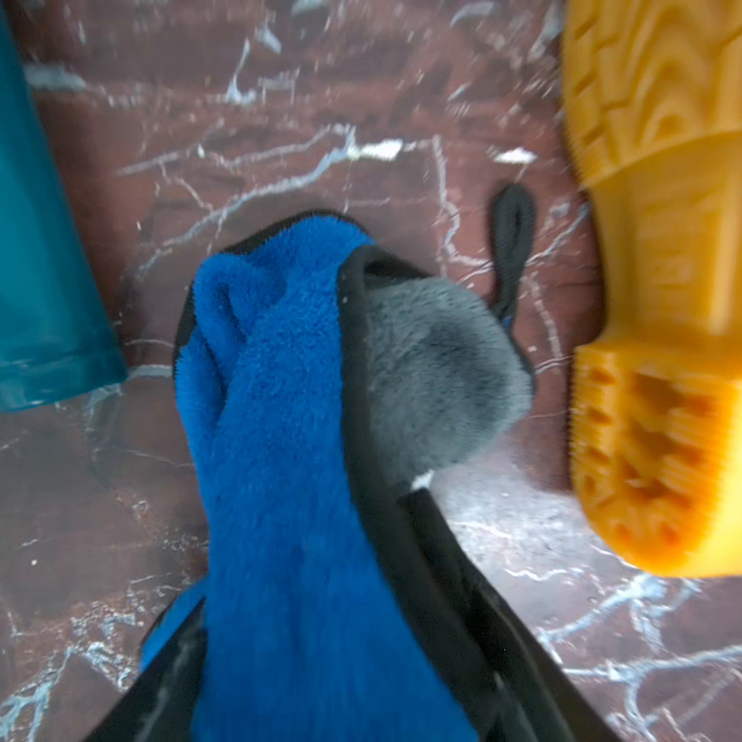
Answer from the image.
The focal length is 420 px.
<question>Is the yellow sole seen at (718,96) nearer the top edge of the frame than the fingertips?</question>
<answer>yes</answer>
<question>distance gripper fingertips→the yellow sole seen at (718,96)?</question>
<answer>15.1 centimeters</answer>
